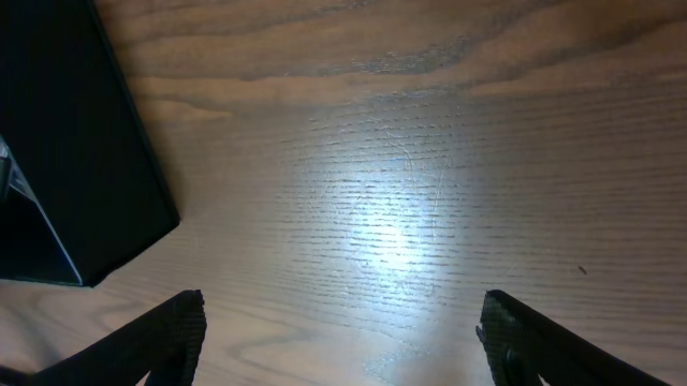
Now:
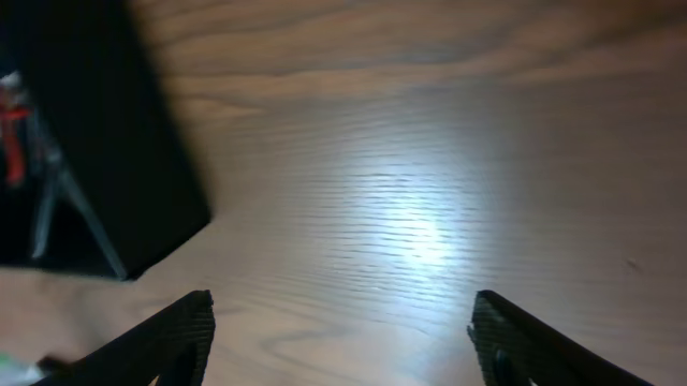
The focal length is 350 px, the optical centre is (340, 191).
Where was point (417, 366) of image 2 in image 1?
[383, 369]
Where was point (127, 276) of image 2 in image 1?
[85, 281]
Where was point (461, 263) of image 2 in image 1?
[425, 268]
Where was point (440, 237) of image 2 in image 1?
[406, 243]
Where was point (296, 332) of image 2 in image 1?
[264, 338]
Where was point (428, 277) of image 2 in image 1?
[394, 281]
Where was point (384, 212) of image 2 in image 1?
[352, 218]
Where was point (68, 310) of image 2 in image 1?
[19, 318]
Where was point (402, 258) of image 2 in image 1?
[369, 263]
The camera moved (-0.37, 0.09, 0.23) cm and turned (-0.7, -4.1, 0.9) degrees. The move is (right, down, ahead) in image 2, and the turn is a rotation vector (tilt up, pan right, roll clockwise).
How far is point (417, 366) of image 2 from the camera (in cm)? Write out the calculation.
Same point in image 1: (383, 369)
Lens distortion: small
Without the rotation = (383, 369) rotated by (0.7, 4.1, -0.9) degrees = (411, 365)
Parallax in x = 411 - 417 = -6 px, too small to triangulate
Depth: about 26.8 cm
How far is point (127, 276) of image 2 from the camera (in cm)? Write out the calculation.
Same point in image 1: (85, 281)
Lens distortion: small
Without the rotation = (85, 281) rotated by (0.7, 4.1, -0.9) degrees = (123, 276)
Parallax in x = 123 - 127 = -4 px, too small to triangulate
Depth: about 22.2 cm
